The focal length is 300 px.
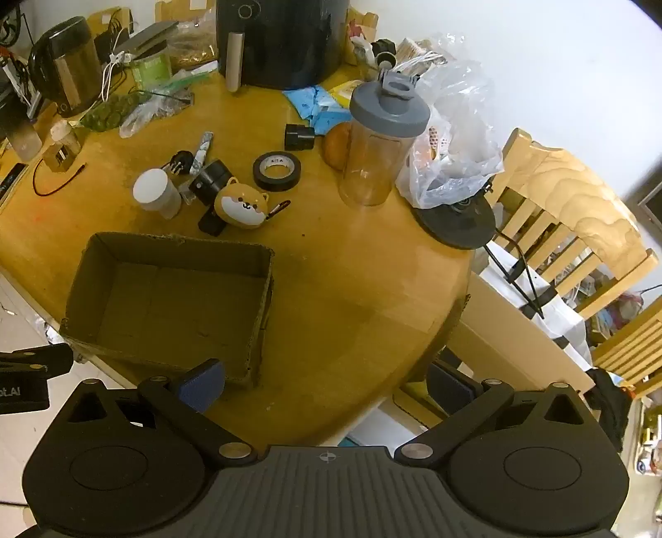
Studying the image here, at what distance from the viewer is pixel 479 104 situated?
39.9cm

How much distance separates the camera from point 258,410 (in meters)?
0.312

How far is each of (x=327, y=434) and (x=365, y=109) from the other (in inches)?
13.70

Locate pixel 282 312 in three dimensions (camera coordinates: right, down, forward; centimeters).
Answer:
(-5.1, 2.8, 36.2)

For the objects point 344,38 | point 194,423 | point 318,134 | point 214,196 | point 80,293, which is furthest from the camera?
point 344,38

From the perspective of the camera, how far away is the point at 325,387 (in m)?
0.332

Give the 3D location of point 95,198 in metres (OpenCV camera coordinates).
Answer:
(-0.390, -0.150, 0.400)

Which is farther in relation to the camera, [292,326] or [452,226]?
[452,226]

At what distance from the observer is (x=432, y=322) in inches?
14.96

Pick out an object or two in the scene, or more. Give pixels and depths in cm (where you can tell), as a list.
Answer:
- white-lidded jar (154, 190): 33.9 cm
- large black appliance (281, 37): 44.1 cm
- plastic bag (455, 162): 43.0 cm
- empty cardboard box (265, 289)
- small black cap (298, 137): 44.7 cm
- black tape roll (276, 171): 45.3 cm

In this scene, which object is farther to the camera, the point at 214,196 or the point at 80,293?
the point at 214,196

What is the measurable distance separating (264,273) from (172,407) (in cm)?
28.8

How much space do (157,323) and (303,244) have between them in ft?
0.694

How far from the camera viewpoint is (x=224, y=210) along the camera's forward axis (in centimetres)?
35.5

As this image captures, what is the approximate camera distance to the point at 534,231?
500 mm

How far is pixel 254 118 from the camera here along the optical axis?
1.671 ft

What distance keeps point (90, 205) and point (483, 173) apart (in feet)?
2.038

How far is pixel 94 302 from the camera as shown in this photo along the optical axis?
304mm
